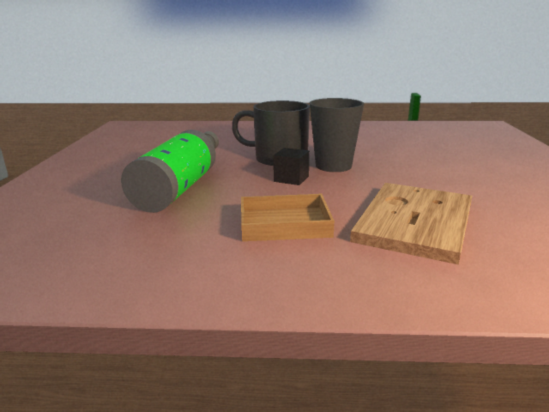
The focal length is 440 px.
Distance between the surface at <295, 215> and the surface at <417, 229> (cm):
13.5 cm
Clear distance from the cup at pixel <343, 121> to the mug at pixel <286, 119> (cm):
0.9 cm
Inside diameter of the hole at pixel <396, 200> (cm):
2.6 cm
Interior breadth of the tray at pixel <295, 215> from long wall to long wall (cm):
6.9 cm
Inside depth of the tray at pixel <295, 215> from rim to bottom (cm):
1.6 cm
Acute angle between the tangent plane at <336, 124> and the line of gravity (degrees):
7°
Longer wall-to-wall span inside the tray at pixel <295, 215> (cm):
9.0 cm
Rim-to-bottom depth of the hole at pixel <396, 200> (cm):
0.4 cm
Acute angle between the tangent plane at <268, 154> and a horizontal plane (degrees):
87°
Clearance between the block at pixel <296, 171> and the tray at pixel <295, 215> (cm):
7.8 cm
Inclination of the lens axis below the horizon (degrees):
24°
